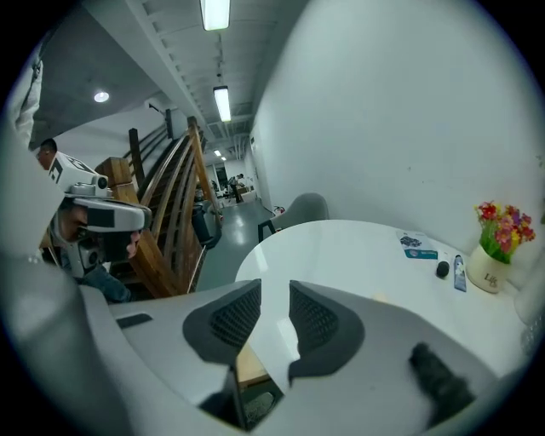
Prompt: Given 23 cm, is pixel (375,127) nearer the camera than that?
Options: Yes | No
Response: No

